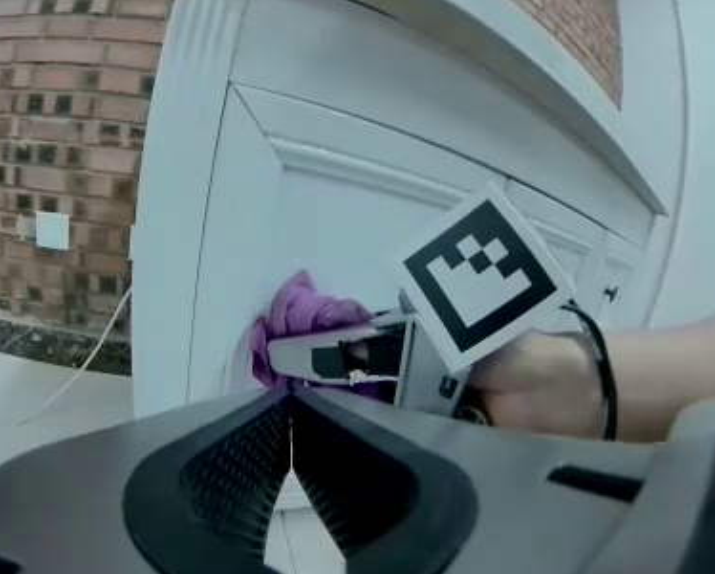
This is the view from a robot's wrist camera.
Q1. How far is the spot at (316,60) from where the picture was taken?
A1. It's roughly 16.9 centimeters from the lens.

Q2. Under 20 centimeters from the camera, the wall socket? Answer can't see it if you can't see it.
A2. No.

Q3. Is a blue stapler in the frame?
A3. No.

